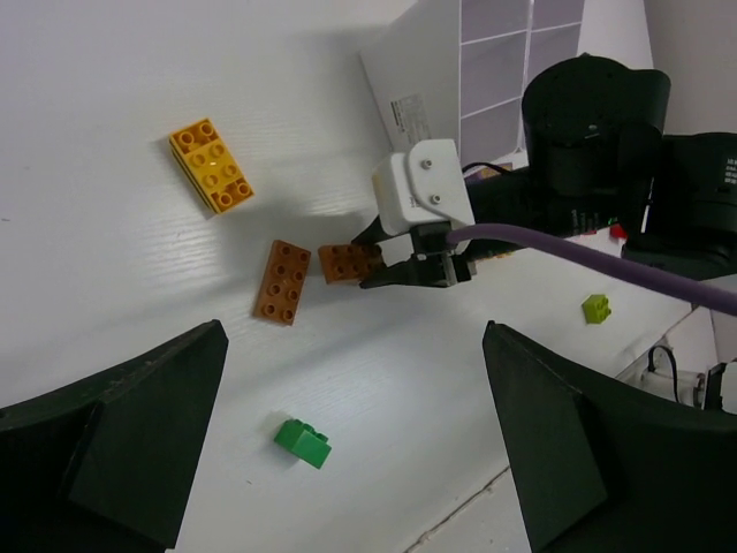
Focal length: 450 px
estimated 3D distance, the surface at 489,184 to the surface at 63,504:
0.288 m
the surface at 198,409 z-depth:
0.129 m
estimated depth of the surface at 349,35:
0.416 m
the surface at 97,19 depth:
0.298 m
more distant: the surface at 63,504 or the surface at 489,184:
The surface at 489,184
